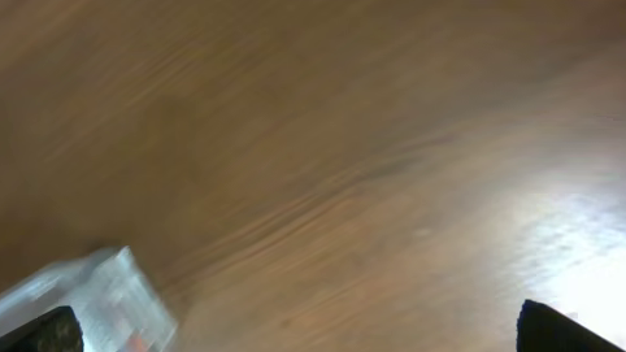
Question: depth of the surface at 399,222
Measure in inches. Roughly is fine. Reply in plain English.
Answer: Relative to the camera, the surface at 399,222 sits at a depth of 15 inches.

Question: How far into the scene is the surface at 205,203, counting from the camera in inches? Roughly is fine. Reply in plain English.
Answer: In this image, the depth of the surface at 205,203 is roughly 15 inches.

Question: So how far away from us is the surface at 125,234 in this picture in inches? Roughly is fine. Reply in plain English.
Answer: The camera depth at the surface at 125,234 is 15 inches.

Question: How far is the surface at 262,287 from me, looking through this camera in inches? Roughly is fine. Reply in plain English.
Answer: The photo places the surface at 262,287 at a depth of 16 inches.

Question: distance the surface at 117,160 and the surface at 92,88
Measure in inches. Roughly is fine. Reply in plain English.
Answer: The segment joining the surface at 117,160 and the surface at 92,88 has a length of 3 inches.

Question: Give me the range from the camera to the surface at 92,88. Measure in inches. Roughly is fine. Reply in plain English.
Answer: The depth of the surface at 92,88 is 15 inches.

Question: Distance from camera to the surface at 117,160: does it exceed 30 inches? (yes/no)
Answer: no

Question: Is the separation between the surface at 240,24 and the camera under 30 inches? (yes/no)
Answer: yes

